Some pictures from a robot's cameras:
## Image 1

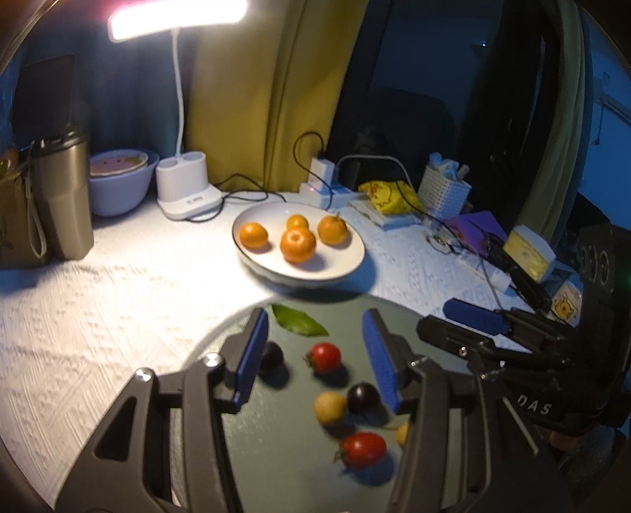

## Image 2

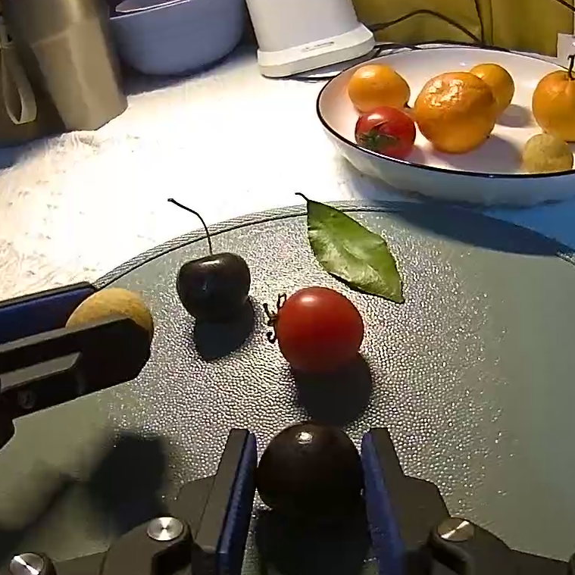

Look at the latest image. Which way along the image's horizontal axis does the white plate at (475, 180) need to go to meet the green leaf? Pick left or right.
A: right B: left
B
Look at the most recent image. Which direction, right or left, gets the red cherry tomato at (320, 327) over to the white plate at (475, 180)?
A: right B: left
A
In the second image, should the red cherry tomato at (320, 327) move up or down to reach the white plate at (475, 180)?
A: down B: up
B
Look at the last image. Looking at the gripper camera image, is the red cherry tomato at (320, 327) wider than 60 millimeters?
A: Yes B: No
B
